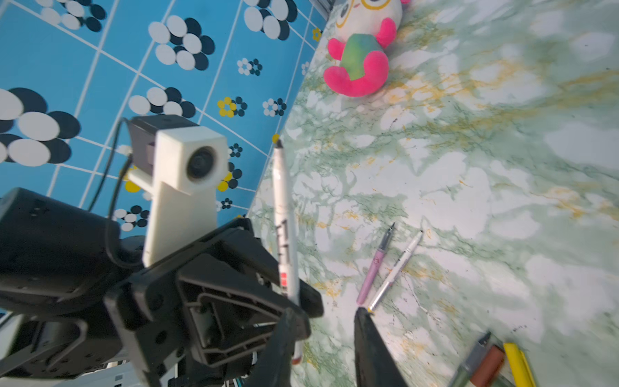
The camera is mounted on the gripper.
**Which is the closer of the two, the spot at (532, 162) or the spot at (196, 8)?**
The spot at (532, 162), I think.

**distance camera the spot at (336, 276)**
Somewhere near 38 cm.

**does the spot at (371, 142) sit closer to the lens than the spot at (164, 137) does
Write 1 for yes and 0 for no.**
0

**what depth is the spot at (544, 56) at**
About 24 cm from the camera.

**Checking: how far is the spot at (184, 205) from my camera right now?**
I'd say 15 cm.

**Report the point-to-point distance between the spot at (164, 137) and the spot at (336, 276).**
Looks like 32 cm.

